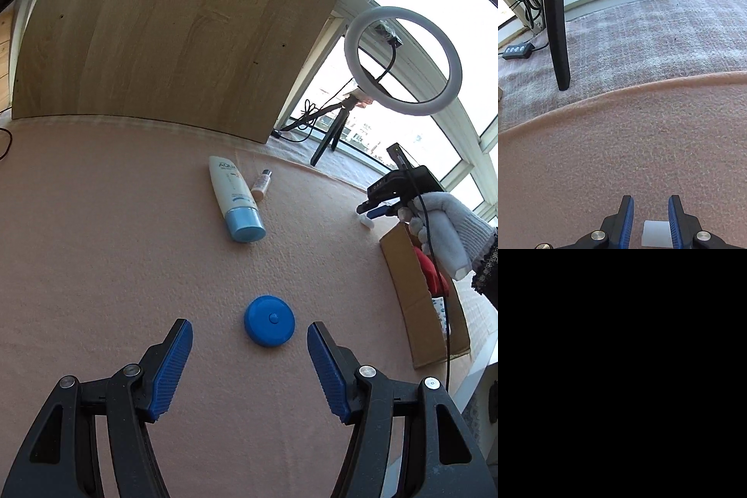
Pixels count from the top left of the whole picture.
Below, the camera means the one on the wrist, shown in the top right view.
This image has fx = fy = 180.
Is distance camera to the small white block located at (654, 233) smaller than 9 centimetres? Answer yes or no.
no
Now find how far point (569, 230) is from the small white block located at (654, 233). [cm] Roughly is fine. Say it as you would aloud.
eight centimetres
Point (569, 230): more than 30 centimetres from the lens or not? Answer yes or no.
no
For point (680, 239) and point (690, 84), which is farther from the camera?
point (690, 84)
